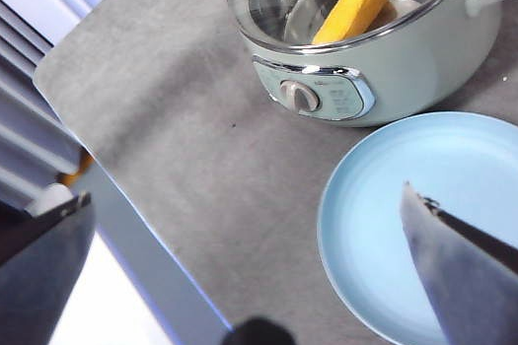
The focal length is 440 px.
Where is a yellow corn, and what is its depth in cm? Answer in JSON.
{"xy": [352, 8], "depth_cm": 44.5}
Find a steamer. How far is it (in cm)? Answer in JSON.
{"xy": [430, 71], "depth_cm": 37.9}
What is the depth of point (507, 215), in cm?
35.4
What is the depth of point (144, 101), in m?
0.639
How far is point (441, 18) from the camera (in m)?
0.345
